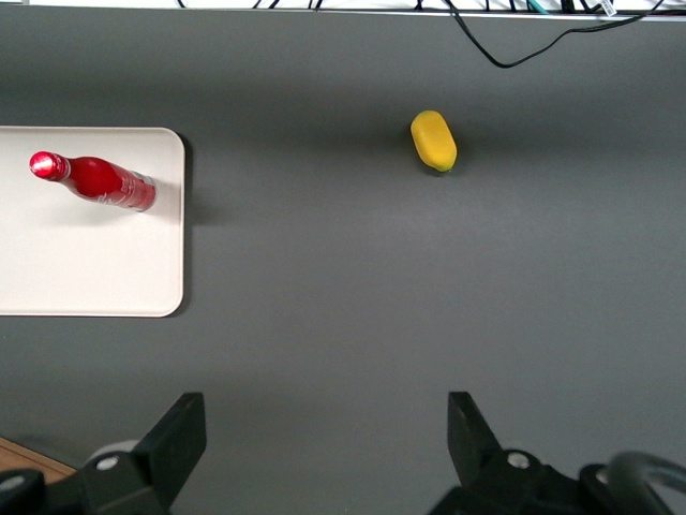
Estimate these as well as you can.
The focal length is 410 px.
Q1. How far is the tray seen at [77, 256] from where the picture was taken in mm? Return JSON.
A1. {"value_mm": 588}

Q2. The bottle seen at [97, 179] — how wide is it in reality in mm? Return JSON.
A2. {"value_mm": 47}

